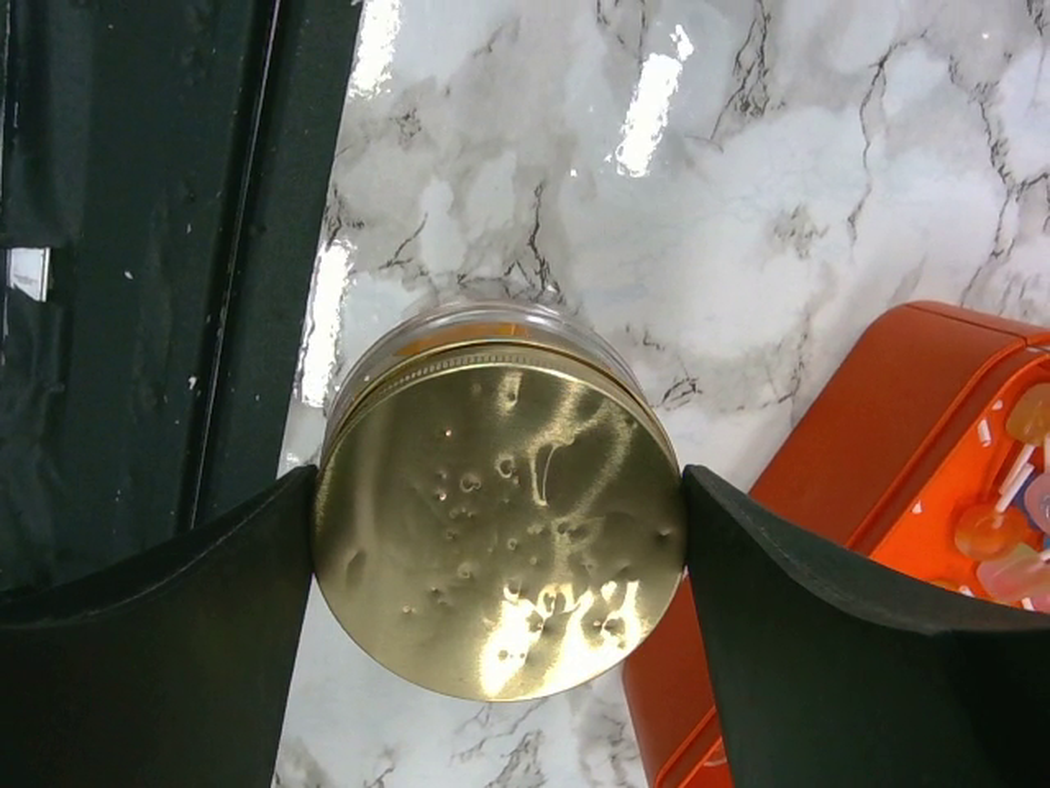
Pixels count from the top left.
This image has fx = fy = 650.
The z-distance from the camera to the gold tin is 0.130 meters.
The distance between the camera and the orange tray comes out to 0.172 meters.
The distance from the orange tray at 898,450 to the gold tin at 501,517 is 0.113 meters.
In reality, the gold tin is 0.074 meters wide.
